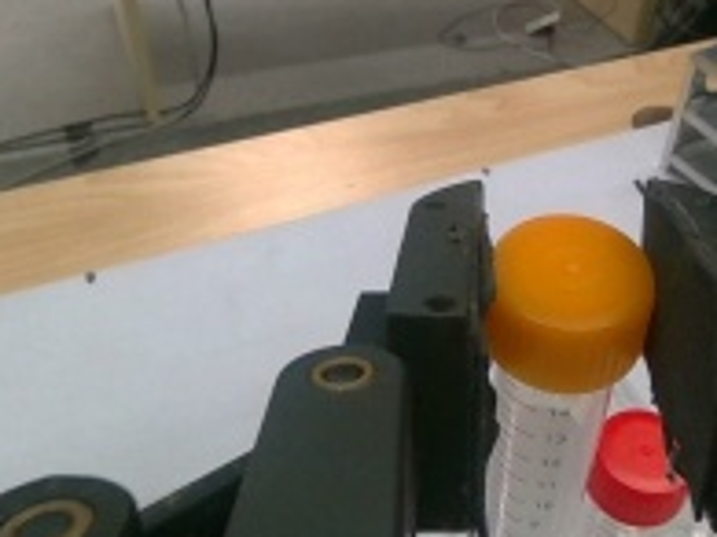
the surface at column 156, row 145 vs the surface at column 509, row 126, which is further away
The surface at column 156, row 145.
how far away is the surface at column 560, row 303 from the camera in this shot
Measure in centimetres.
Around 9.3 centimetres.
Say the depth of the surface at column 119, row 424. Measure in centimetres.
Around 31.3 centimetres.
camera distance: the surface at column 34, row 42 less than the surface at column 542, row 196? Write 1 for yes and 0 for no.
0
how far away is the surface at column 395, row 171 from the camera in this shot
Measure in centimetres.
Around 45.7 centimetres.
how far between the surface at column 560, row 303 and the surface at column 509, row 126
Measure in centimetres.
Around 41.2 centimetres.
